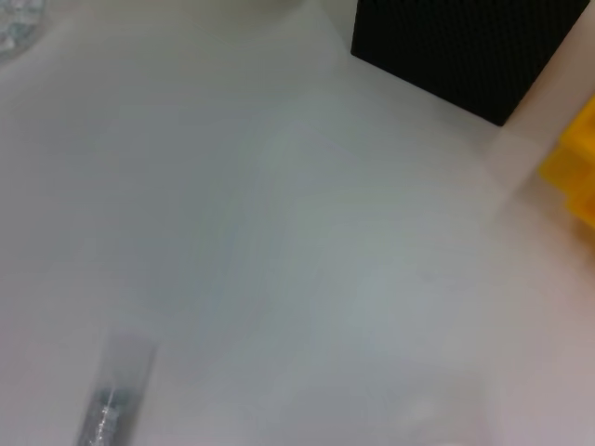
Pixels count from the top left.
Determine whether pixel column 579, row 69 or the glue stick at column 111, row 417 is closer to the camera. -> the glue stick at column 111, row 417
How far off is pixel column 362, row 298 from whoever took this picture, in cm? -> about 20.8 cm
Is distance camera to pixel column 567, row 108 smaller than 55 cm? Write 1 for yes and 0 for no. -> 1
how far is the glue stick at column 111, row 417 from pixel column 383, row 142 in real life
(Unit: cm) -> about 14.4 cm
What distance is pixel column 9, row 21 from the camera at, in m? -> about 0.246 m
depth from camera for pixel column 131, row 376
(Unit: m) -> about 0.198 m
